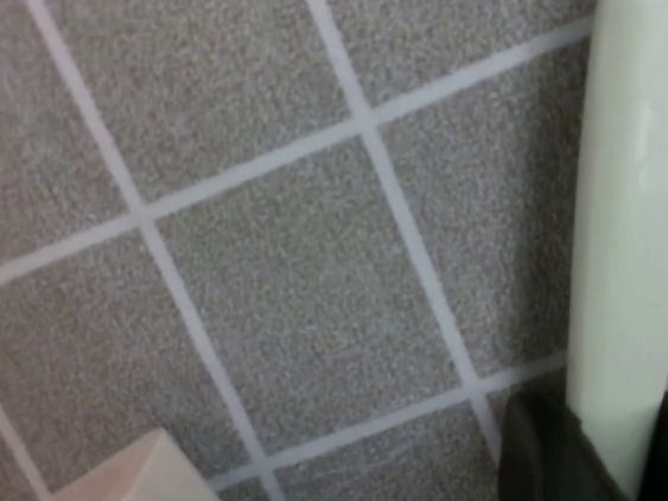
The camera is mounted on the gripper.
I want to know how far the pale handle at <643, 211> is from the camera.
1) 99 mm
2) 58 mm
1) 99 mm
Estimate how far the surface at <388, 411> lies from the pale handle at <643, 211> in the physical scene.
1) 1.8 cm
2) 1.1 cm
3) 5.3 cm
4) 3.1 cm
3) 5.3 cm
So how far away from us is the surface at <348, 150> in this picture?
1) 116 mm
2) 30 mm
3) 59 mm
1) 116 mm
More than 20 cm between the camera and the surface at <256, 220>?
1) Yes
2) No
2) No
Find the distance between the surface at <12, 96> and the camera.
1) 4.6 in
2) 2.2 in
1) 4.6 in
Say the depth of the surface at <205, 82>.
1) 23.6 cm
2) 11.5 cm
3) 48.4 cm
2) 11.5 cm
